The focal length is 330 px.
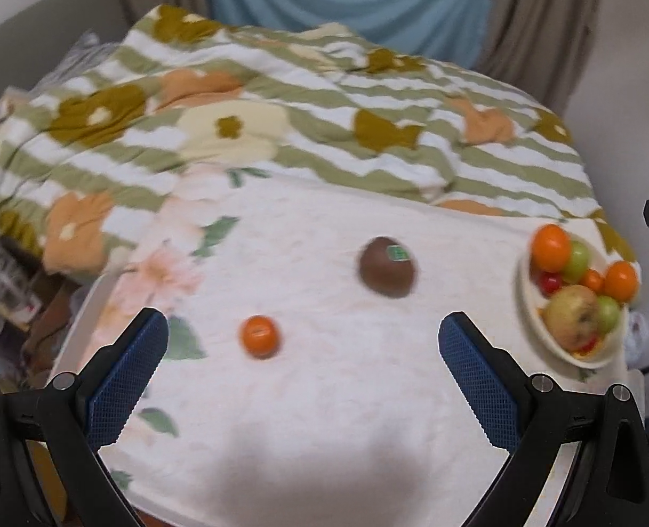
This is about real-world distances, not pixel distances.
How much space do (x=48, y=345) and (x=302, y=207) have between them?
0.88 meters

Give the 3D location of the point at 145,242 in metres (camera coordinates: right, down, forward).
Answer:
(-0.210, -0.020, 0.347)

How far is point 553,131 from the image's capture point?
86.1 centimetres

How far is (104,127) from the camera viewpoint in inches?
28.17

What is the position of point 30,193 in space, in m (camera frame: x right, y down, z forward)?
(-0.766, -0.153, 0.585)

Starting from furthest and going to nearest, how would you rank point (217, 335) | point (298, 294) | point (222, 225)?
point (222, 225) > point (298, 294) > point (217, 335)

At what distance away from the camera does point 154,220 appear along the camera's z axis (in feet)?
1.19

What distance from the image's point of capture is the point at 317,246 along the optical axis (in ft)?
1.21

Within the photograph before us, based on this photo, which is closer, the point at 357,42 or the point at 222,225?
the point at 222,225

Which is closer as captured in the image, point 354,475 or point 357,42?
point 354,475

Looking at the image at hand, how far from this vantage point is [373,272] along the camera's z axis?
1.061 feet

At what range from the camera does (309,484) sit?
0.24 meters

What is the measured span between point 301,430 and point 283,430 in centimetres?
1.5

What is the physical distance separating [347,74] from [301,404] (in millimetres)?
1012

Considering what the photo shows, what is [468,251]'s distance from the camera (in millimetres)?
378

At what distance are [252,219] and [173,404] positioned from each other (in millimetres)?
227

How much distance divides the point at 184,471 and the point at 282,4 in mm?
1635

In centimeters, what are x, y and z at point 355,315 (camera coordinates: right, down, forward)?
(3.2, 5.2, 32.8)

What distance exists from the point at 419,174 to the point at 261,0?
1.23 m

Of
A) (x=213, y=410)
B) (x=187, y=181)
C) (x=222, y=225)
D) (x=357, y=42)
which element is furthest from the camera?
(x=357, y=42)

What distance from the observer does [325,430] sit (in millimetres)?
266

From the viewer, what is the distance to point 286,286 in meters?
0.34

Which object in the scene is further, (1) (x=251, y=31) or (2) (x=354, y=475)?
(1) (x=251, y=31)
